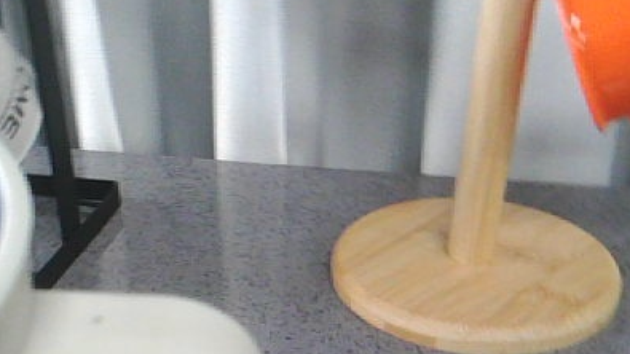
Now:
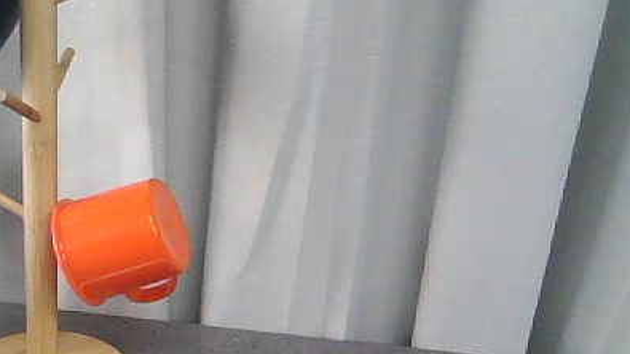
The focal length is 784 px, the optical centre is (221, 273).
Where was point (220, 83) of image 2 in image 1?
out of view
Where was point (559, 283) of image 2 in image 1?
out of view
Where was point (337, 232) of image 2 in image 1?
out of view
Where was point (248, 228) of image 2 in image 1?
out of view
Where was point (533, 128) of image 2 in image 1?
out of view
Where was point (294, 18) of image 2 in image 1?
out of view
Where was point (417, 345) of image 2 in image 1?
out of view
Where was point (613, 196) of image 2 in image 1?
out of view
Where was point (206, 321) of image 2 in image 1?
out of view
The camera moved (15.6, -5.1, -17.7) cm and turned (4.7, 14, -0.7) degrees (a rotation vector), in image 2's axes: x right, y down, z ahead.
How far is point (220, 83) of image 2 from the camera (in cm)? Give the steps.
Same point in image 1: out of view, so can't triangulate
Depth: about 60.5 cm
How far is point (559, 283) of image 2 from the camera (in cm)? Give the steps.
Same point in image 1: out of view, so can't triangulate
Depth: about 66.0 cm
